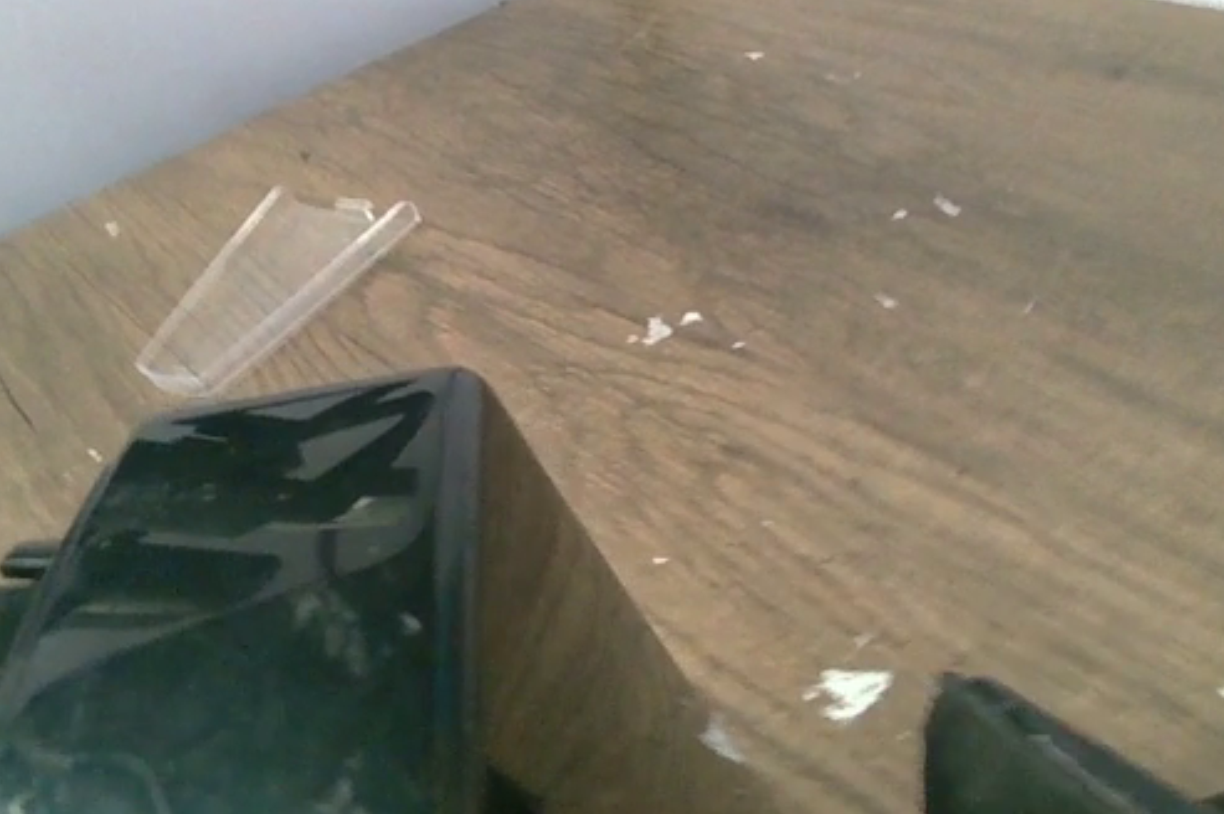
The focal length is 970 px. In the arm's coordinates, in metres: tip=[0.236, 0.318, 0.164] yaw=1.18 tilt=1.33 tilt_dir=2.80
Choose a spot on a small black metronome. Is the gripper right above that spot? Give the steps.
Small black metronome: at (254, 661)
Spot straight below the gripper: below the picture
Offset right in the picture ≈ -0.014 m
Offset up in the picture ≈ -0.012 m, after correcting for the viewing angle (in raw pixels, the point is above the landing spot)
Picture right, in the arm's axes = (cos(yaw), sin(yaw)) = (cos(1.18), sin(1.18)) = (0.381, 0.925)
Picture up, in the arm's axes = (-sin(yaw), cos(yaw)) = (-0.925, 0.381)
Move = offset right × picture right + offset up × picture up = -0.014 × (0.381, 0.925) + (-0.012) × (-0.925, 0.381) = (0.006, -0.018) m
New position = tip + move = (0.236, 0.318) + (0.006, -0.018) = (0.242, 0.300) m
Distance to move = √(0.006² + (-0.018)²) = 0.019 m
Lined up (within 0.02 m)? 0.019 < 0.02, so yes
